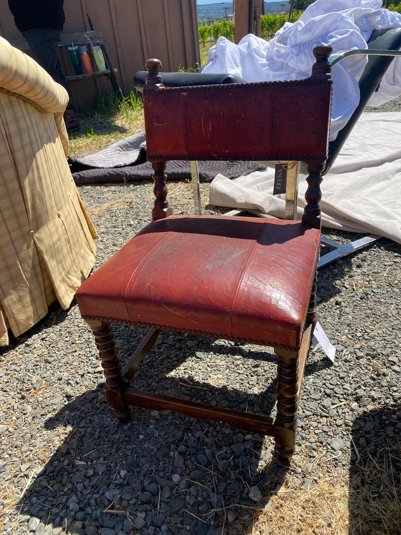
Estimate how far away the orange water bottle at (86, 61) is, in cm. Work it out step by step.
Opposite edges: (82, 46), (90, 73)
True size ≈ 38.8 cm
Size in pixels = √((90 - 82)² + (73 - 46)²) = 28 px
Focal length ≈ 400 px
Distance = focal length · true size / size in pixels = 400 · 38.8 / 28 = 554.3 cm
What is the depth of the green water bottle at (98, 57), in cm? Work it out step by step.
Opposite edges: (91, 42), (100, 71)
True size ≈ 41.2 cm
Size in pixels = √((100 - 91)² + (71 - 42)²) = 30 px
Distance = focal length · true size / size in pixels = 400 · 41.2 / 30 = 549.3 cm
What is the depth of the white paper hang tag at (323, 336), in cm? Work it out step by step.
Opposite edges: (317, 312), (332, 362)
True size ≈ 19.9 cm
Size in pixels = √((332 - 317)² + (362 - 312)²) = 52 px
Distance = focal length · true size / size in pixels = 400 · 19.9 / 52 = 153.1 cm
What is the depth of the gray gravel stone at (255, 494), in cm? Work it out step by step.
Opposite edges: (255, 485), (255, 501)
True size ≈ 4.8 cm
Size in pixels = 501 - 485 = 16 px
Distance = focal length · true size / size in pixels = 400 · 4.8 / 16 = 120.0 cm
